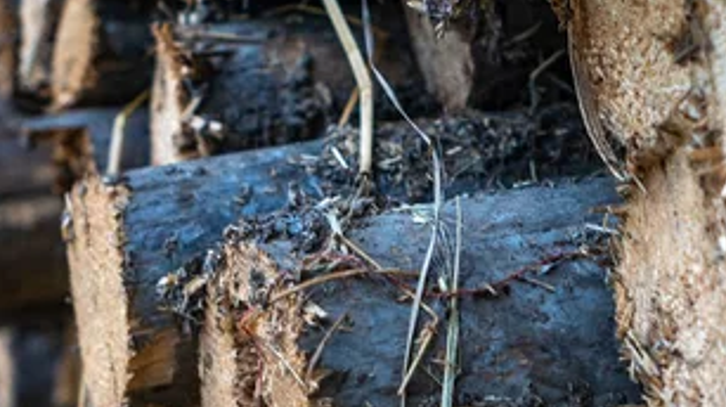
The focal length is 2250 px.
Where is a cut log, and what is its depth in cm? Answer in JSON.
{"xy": [178, 235], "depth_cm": 118.3}
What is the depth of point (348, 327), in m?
1.05
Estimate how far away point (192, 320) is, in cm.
116.6
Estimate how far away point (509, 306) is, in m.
1.08
